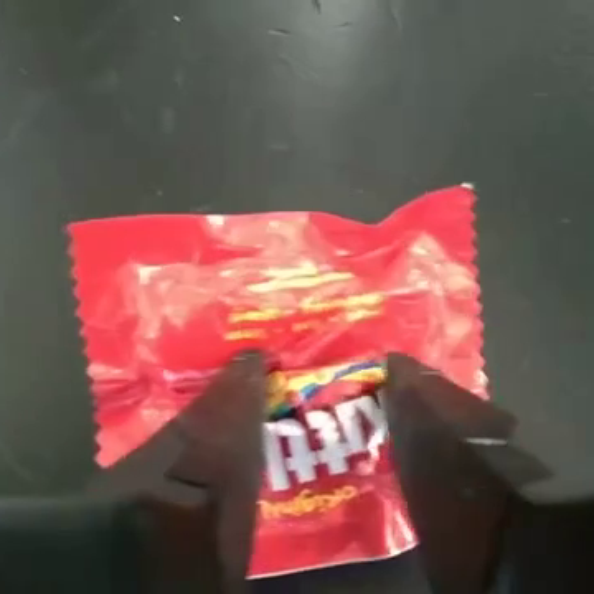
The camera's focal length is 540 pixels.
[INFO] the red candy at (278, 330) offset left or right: 0.9 cm to the left
